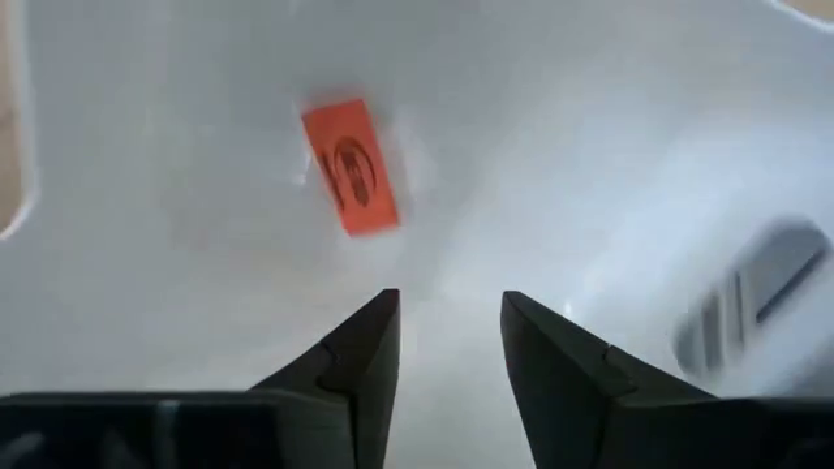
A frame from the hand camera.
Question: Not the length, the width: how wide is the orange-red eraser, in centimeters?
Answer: Approximately 2.1 cm

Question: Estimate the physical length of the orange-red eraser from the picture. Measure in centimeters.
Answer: Approximately 4.7 cm

